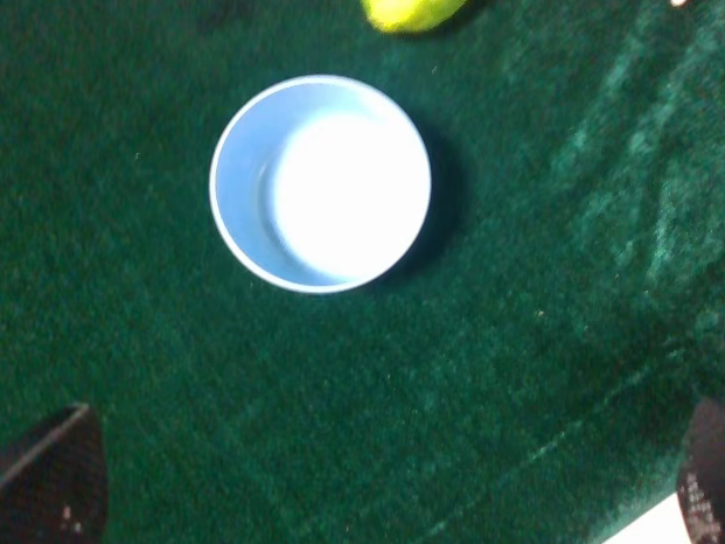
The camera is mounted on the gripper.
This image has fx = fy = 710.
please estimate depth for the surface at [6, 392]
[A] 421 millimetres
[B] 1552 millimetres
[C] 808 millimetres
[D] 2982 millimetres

[A] 421 millimetres

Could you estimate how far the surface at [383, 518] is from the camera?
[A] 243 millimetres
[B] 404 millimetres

[B] 404 millimetres

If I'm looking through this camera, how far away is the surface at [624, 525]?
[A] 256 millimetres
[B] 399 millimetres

[B] 399 millimetres

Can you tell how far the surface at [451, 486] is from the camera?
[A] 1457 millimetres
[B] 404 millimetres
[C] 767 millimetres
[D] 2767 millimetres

[B] 404 millimetres

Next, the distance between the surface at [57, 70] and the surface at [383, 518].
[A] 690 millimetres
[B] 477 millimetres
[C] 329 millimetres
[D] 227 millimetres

[C] 329 millimetres

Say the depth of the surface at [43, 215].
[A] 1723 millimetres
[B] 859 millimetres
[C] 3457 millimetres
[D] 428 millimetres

[D] 428 millimetres

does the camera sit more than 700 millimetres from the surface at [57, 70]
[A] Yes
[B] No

[B] No

